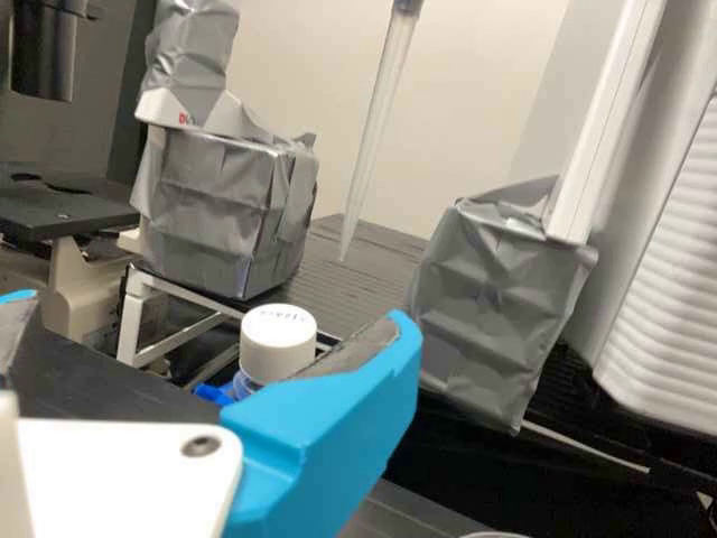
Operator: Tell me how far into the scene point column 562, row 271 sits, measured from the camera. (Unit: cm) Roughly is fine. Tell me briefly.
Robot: The camera is 27cm from point column 562, row 271.
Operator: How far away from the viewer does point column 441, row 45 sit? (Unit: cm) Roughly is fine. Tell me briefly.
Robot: Approximately 90cm.
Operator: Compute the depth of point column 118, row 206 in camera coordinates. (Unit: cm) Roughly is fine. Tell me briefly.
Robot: I'd estimate 44cm.
